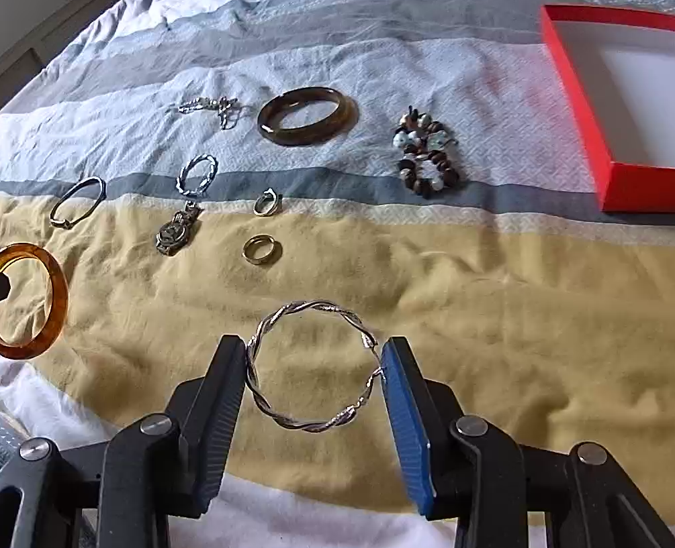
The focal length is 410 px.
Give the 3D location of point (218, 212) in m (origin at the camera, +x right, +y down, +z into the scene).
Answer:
(-0.082, -0.042, 0.277)

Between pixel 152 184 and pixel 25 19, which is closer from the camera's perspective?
pixel 152 184

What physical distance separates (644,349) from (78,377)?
323mm

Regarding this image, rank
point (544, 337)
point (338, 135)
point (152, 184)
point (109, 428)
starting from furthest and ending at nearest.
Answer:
point (152, 184) → point (338, 135) → point (109, 428) → point (544, 337)

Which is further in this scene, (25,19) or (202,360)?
(25,19)

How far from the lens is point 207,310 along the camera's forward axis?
9.02 inches

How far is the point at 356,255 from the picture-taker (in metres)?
0.230

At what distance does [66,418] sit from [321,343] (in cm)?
17.3

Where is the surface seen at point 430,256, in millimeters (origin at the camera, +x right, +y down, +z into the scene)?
(50, -9, 218)

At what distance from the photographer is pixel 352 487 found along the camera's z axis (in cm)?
16.2

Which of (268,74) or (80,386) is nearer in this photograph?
(80,386)

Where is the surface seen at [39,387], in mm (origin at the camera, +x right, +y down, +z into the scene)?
(-208, 86, 230)

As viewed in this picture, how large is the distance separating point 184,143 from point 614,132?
0.354 metres

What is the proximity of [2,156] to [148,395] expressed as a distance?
1.883 feet

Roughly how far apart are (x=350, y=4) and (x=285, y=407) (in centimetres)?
49.0

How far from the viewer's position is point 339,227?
0.244 m

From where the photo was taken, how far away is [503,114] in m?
0.267

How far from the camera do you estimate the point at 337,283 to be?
221 mm

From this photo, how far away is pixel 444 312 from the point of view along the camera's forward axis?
0.198m

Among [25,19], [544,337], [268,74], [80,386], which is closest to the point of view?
[544,337]

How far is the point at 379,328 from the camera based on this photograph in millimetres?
200

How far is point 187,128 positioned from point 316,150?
152mm

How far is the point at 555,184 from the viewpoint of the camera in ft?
0.739
